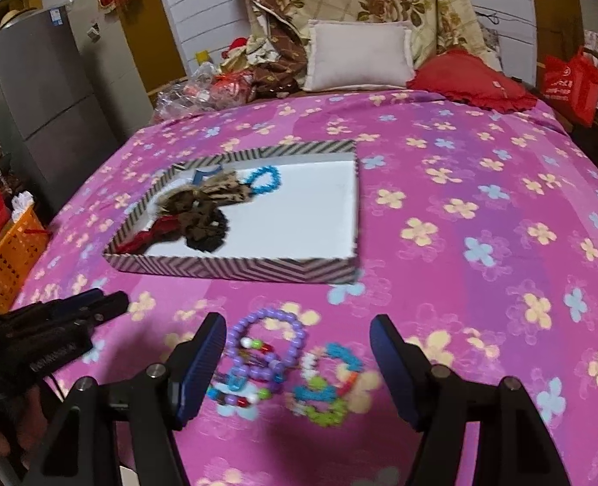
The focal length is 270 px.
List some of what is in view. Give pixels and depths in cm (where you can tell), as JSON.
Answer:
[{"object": "multicolour bead bracelet", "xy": [329, 381]}, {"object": "red bag", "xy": [572, 82]}, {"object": "purple bead bracelet", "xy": [269, 342]}, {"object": "red cushion", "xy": [472, 78], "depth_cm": 51.9}, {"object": "striped shallow box", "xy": [238, 269], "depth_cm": 24.6}, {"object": "blue bead bracelet", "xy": [264, 179]}]

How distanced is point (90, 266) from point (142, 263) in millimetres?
182

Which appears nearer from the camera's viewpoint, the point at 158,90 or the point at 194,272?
the point at 194,272

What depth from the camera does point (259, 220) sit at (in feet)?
1.073

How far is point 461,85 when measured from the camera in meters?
0.536

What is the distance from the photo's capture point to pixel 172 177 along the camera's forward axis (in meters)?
0.439

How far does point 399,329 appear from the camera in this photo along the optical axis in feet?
0.644

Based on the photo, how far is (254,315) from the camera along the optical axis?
8.95 inches

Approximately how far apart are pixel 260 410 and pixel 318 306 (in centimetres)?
10.2

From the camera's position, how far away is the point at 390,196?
0.313m

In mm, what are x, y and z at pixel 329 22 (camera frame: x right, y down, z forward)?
(129, -911, 809)

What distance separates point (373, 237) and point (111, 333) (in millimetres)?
326

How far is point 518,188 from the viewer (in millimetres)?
279

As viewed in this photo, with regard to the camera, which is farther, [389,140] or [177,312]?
[389,140]

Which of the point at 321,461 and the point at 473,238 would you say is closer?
the point at 321,461

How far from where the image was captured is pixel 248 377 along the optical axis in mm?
189

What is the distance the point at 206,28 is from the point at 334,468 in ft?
5.070

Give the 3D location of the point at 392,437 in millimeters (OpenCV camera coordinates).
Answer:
(65, 133, 138)
